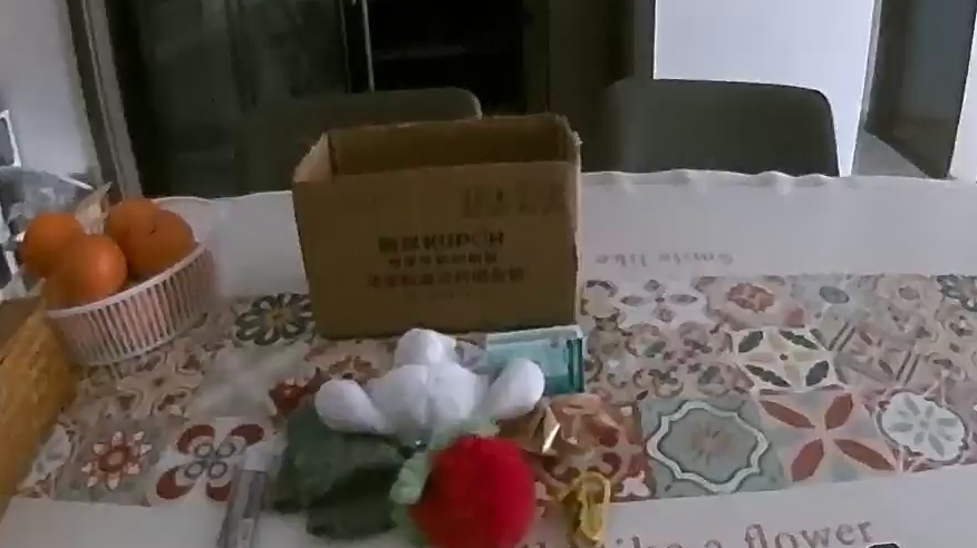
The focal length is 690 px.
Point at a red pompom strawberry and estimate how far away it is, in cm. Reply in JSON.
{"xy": [472, 495], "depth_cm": 37.5}
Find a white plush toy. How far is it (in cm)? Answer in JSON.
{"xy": [431, 392], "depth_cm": 45.1}
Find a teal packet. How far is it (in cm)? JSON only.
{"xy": [542, 359], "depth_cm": 50.0}
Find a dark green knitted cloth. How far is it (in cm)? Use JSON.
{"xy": [336, 476], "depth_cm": 41.3}
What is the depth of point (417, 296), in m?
0.573
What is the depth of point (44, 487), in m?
0.433
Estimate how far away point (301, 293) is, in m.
0.665
